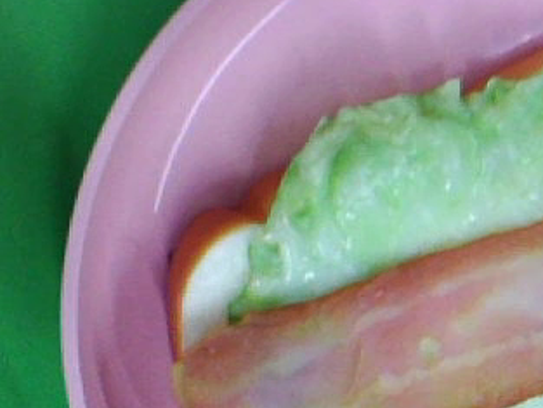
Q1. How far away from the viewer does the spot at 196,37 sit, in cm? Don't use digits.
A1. nineteen centimetres

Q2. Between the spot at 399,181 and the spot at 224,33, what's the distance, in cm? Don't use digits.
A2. five centimetres

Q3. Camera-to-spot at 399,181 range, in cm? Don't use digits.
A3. twenty centimetres

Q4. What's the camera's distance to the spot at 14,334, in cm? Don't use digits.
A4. twenty-two centimetres

